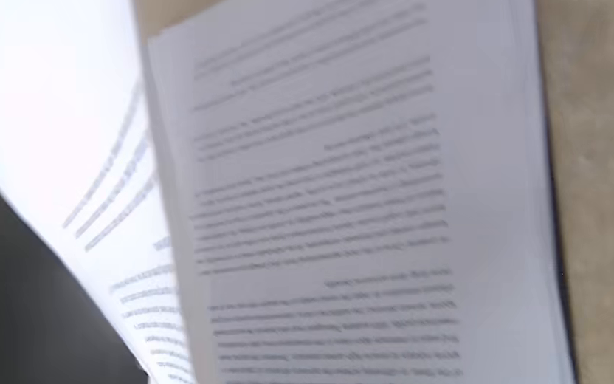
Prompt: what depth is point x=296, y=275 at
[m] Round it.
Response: 0.25

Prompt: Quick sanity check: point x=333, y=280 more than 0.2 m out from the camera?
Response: Yes

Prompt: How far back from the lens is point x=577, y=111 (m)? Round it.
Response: 0.21

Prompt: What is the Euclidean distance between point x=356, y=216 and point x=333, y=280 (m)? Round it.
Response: 0.03

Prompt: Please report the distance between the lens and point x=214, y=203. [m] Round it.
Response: 0.29

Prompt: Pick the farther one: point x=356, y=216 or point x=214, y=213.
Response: point x=214, y=213

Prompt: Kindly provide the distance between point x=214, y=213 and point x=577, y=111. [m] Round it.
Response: 0.18

